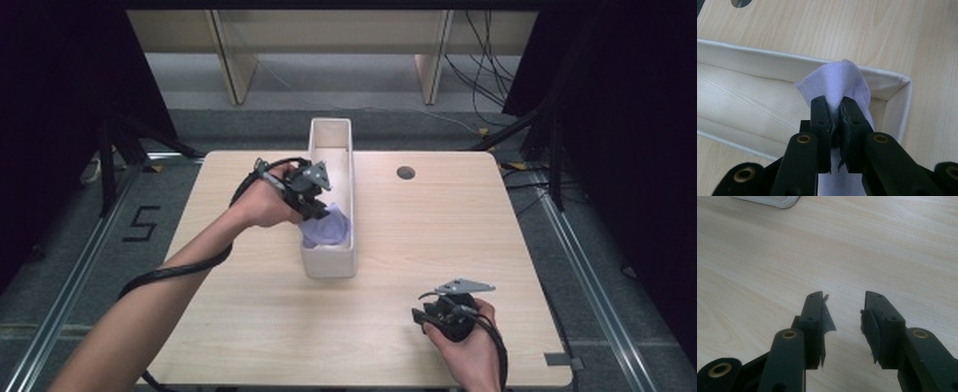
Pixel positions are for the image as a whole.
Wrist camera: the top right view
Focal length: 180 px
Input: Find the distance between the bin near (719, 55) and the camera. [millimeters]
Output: 229 millimeters
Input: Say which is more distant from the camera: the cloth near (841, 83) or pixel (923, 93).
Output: pixel (923, 93)
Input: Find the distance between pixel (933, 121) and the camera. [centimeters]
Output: 24 centimeters
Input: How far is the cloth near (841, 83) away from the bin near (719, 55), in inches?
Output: 8 inches
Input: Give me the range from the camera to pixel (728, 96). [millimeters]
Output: 272 millimeters
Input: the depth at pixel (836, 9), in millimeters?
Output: 298 millimeters
